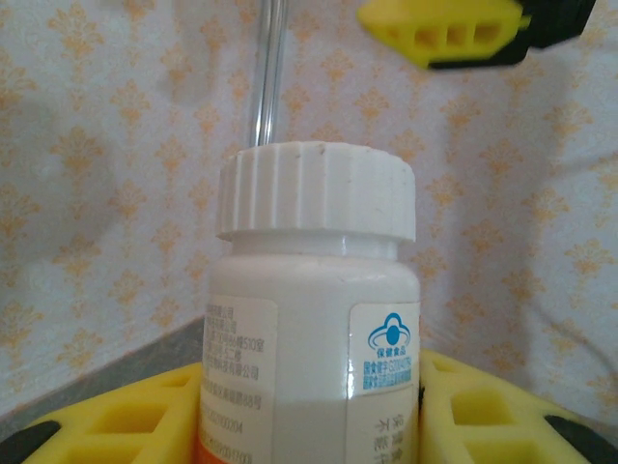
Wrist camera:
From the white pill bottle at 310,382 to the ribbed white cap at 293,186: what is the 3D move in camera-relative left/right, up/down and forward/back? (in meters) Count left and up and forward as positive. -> (0.003, 0.030, 0.005)
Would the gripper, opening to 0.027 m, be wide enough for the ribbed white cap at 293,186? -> Yes.
